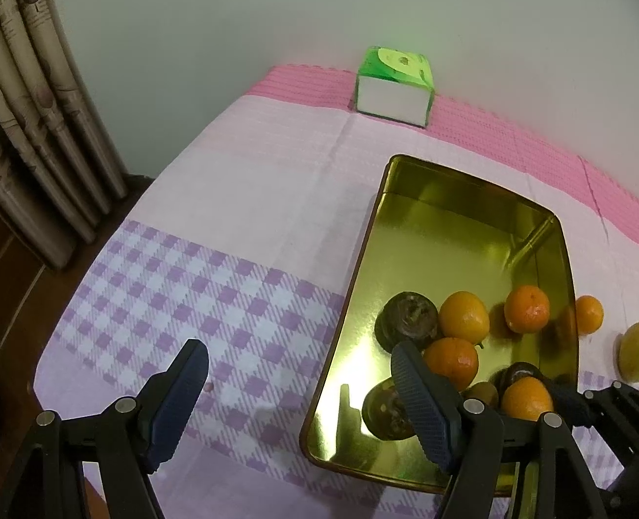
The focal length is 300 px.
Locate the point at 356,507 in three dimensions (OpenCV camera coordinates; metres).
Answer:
(0.027, 0.152, 0.139)

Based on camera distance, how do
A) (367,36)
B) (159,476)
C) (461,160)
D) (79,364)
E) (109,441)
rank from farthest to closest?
(367,36)
(461,160)
(79,364)
(159,476)
(109,441)

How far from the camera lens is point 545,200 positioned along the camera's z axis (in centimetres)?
29.0

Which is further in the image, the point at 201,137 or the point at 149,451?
the point at 201,137

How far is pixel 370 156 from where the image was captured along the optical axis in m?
0.303

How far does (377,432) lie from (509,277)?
0.177 meters

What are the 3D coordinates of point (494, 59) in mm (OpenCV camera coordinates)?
(264, -294, 316)

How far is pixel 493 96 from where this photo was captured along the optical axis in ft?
1.196

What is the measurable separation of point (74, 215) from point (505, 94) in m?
1.115

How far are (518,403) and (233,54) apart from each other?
61.8 cm

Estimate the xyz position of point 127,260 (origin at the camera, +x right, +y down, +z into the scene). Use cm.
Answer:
(-16.6, 0.0, 22.3)

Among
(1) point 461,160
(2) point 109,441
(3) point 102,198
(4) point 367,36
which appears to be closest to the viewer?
(2) point 109,441

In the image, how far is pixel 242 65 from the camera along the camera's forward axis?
1.524 feet

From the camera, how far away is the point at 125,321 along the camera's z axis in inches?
7.70

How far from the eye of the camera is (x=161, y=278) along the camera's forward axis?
0.709ft

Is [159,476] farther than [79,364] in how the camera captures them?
No

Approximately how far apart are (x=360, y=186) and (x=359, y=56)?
282 millimetres

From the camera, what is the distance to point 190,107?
581 millimetres

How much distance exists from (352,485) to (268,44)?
0.585 m

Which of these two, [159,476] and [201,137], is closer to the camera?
[159,476]

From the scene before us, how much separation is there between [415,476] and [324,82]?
1.567 ft

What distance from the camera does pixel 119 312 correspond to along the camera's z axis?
0.652 ft

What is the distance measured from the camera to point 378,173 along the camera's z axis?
0.945ft
